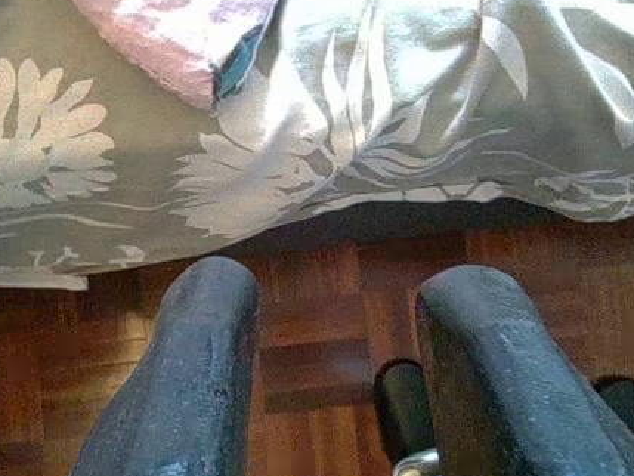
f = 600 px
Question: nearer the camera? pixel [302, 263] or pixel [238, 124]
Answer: pixel [238, 124]

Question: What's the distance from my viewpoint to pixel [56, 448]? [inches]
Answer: about 26.5 in

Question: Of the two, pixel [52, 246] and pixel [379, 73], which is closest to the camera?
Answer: pixel [379, 73]

